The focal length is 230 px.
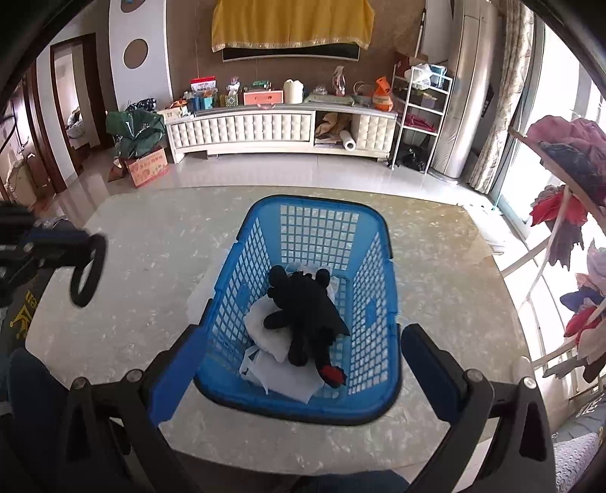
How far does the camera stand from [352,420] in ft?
0.449

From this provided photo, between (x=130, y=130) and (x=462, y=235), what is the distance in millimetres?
2002

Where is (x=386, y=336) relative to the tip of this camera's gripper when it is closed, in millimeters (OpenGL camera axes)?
(74, -36, -68)

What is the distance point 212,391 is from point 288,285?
15.7 cm

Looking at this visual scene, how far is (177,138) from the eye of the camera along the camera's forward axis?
138.6 centimetres

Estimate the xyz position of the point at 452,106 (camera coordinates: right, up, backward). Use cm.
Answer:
(104.8, 108.0, -113.2)

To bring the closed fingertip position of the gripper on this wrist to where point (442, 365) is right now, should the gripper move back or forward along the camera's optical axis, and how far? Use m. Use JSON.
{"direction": "back", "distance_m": 0.061}

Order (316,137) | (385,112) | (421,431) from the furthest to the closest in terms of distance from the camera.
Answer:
1. (316,137)
2. (385,112)
3. (421,431)

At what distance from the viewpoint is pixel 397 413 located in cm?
23.8

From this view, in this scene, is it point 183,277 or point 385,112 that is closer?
point 183,277

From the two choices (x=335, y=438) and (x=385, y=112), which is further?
(x=385, y=112)

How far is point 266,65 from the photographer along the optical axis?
125.3cm

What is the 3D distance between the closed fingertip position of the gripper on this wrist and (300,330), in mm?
140

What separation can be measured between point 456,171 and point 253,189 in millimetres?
1691

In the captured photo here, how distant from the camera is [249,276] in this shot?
0.282 meters

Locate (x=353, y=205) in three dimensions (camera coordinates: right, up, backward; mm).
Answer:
(64, 70, -300)

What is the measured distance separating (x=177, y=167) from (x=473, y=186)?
2.359 meters

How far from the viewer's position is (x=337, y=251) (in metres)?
0.353

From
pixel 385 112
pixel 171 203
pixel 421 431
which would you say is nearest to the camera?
pixel 421 431

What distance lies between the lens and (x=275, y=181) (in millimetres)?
1339

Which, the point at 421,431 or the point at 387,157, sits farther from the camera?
the point at 387,157

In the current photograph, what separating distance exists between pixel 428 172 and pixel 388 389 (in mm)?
1833

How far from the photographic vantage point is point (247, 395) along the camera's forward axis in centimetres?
14.9

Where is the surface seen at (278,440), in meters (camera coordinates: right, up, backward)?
(-0.032, -0.222, -0.218)

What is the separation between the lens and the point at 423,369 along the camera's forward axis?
0.079 m

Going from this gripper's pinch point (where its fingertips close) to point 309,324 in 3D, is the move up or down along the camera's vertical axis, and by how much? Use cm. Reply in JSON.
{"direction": "down", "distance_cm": 3.9}

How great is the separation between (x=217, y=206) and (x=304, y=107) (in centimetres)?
116.7
